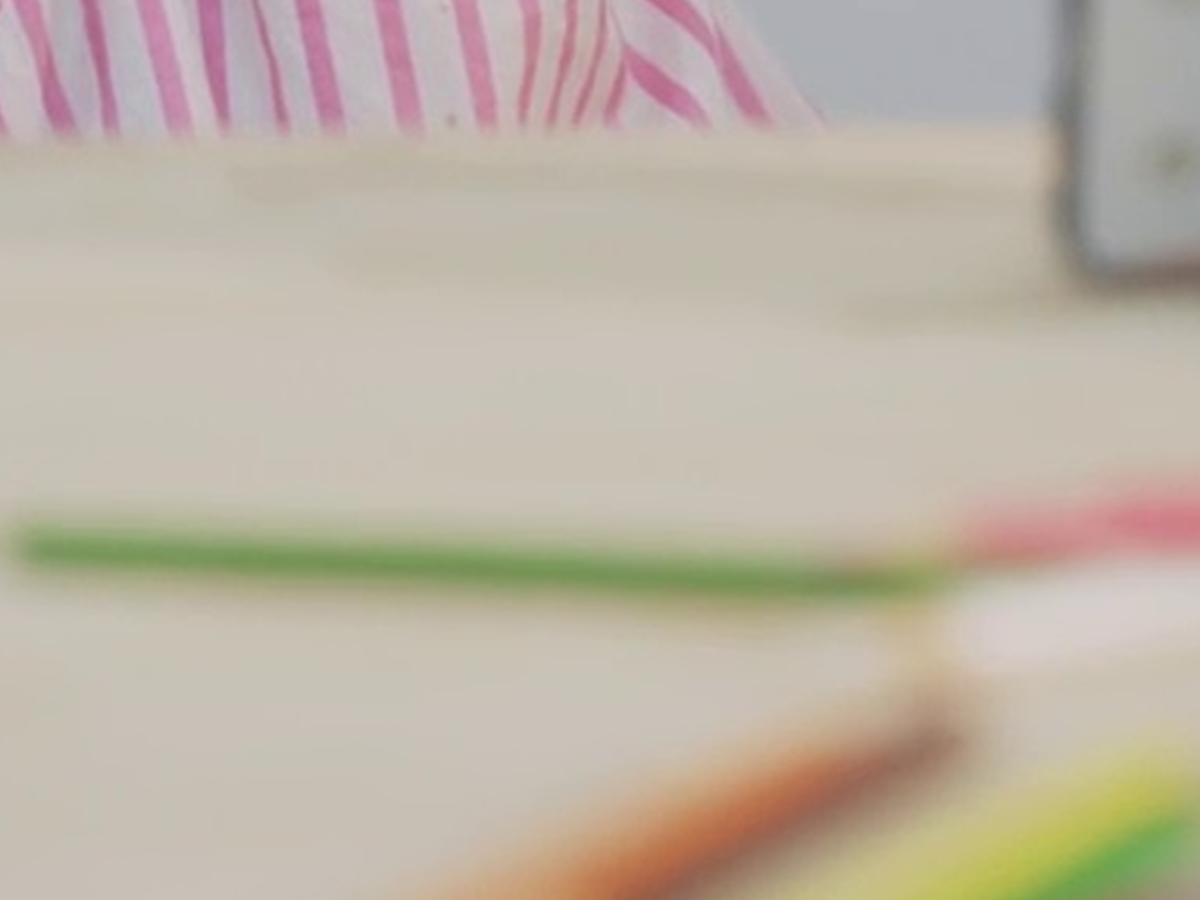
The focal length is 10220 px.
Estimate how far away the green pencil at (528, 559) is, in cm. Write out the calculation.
Edges: (4, 553), (945, 582)
Physical size parallel to the image plane ≈ 9.9 cm
Apparent size = √((945 - 4)² + (582 - 553)²) = 941 px
Distance from the camera = focal length · physical size / apparent size = 10220 · 9.9 / 941 = 107.5 cm
